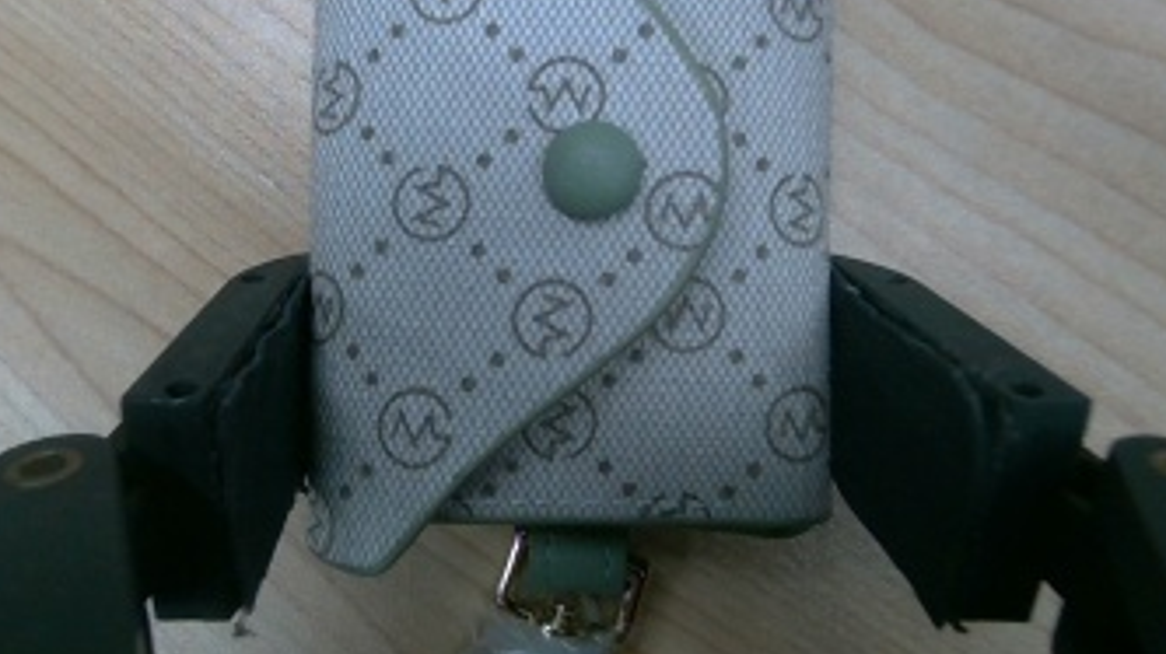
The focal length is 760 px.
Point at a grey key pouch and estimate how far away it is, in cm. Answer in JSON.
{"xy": [572, 187], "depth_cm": 6.8}
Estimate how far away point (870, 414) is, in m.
0.077
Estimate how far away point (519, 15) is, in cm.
7.1
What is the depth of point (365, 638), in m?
0.105
